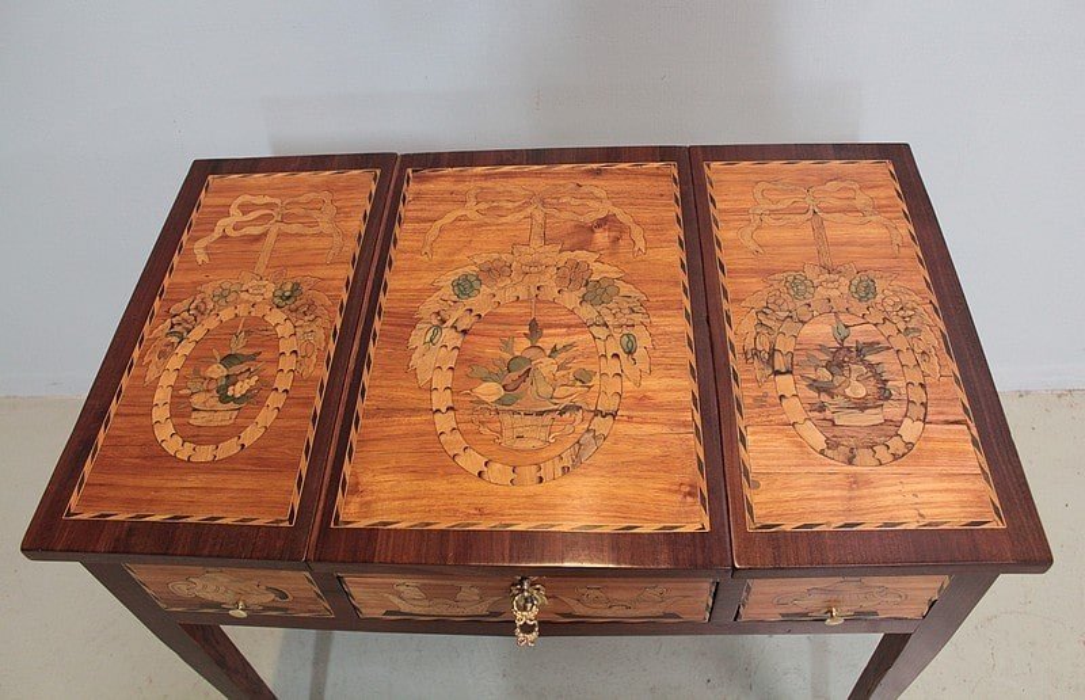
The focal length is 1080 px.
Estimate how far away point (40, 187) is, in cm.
127.6
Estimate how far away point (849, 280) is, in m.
0.966
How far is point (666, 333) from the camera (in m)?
0.941
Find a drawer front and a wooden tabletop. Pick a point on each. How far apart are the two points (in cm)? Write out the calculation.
Drawer front: at (555, 607), depth ≈ 92.2 cm
Wooden tabletop: at (552, 372), depth ≈ 92.3 cm
Offset across the image ≈ 20.0 cm
Depth offset = 92.3 - 92.2 = 0.1 cm
Distance = √(offset across the image² + depth offset²) = √(20.0² + 0.1²) = 20.0 cm
